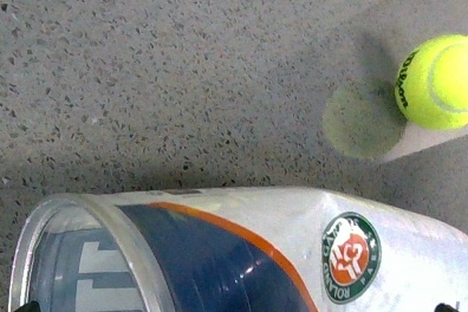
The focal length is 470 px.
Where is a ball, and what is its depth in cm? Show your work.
Pixel: (446, 80)
Opposite edges: (446, 36), (446, 129)
Apparent size = 129 - 36 = 93 px
Physical size ≈ 6.6 cm
Depth = focal length * physical size / apparent size = 470 * 6.6 / 93 = 33.4 cm
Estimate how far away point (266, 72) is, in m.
0.27
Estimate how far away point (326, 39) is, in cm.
32.7
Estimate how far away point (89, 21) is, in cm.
19.1
